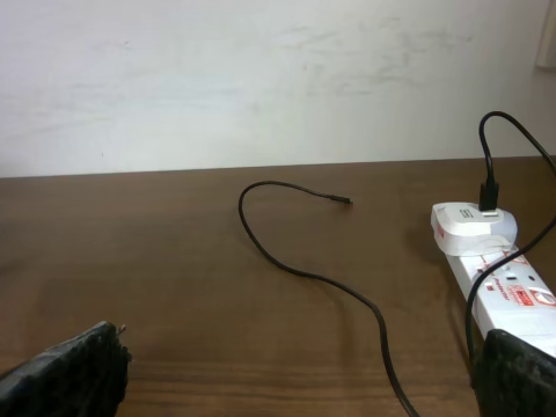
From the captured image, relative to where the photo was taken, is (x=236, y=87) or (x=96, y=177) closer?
(x=236, y=87)

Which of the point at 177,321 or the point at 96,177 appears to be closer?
the point at 177,321

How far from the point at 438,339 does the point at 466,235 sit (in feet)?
0.325

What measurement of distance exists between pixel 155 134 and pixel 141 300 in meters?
0.335

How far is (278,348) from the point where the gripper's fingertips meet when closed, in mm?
225

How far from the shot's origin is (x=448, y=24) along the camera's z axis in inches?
19.87

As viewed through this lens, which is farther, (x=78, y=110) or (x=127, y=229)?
(x=78, y=110)

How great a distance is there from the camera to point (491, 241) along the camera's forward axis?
0.331 meters

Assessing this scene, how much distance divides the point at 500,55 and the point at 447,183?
7.90 inches

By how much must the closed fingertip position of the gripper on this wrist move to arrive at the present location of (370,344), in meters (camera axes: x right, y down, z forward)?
(0.068, 0.075, 0.203)

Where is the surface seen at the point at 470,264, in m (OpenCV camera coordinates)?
(0.175, 0.051, 0.329)

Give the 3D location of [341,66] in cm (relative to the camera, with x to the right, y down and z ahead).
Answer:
(9.4, -20.9, 54.6)

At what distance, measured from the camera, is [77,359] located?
0.078 meters

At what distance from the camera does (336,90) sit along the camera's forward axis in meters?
0.564

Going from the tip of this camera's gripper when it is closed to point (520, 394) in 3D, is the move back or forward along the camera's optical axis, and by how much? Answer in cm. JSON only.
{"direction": "back", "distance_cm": 2.1}

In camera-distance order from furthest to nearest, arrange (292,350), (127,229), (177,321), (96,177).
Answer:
1. (96,177)
2. (127,229)
3. (177,321)
4. (292,350)

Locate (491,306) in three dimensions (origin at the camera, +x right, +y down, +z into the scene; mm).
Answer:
(169, 78, 285)

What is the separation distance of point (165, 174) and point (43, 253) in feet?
0.748

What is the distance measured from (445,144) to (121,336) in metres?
0.527

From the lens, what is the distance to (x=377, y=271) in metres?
0.377

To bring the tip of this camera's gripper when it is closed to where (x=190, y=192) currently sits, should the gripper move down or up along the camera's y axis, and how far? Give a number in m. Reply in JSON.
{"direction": "up", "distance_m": 0.058}

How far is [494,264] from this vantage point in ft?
1.063

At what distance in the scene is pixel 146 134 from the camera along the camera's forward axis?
0.626m

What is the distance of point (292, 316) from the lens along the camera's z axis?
333 millimetres

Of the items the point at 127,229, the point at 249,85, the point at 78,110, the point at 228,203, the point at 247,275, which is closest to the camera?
the point at 247,275

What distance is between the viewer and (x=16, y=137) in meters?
0.648

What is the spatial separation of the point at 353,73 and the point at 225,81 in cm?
19.3
